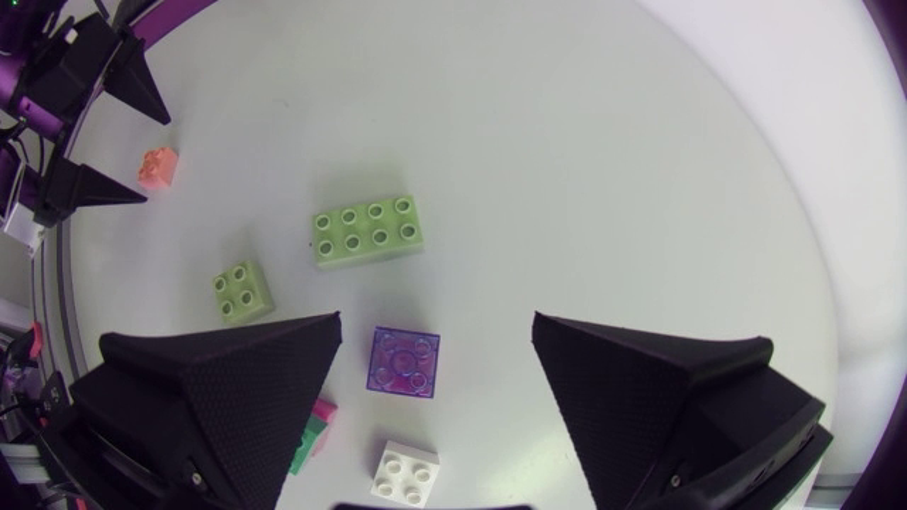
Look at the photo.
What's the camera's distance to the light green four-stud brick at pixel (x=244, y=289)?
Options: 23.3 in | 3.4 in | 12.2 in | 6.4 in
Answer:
6.4 in
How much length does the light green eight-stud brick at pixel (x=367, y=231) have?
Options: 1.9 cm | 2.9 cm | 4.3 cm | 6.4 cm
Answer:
6.4 cm
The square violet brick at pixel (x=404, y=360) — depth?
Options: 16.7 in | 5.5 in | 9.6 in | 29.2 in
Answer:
5.5 in
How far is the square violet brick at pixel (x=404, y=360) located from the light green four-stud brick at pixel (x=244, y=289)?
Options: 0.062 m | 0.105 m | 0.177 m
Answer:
0.105 m
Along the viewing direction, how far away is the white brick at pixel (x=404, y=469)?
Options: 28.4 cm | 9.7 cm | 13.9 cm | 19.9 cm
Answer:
13.9 cm
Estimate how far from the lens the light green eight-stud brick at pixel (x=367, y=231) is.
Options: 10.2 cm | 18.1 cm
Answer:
18.1 cm
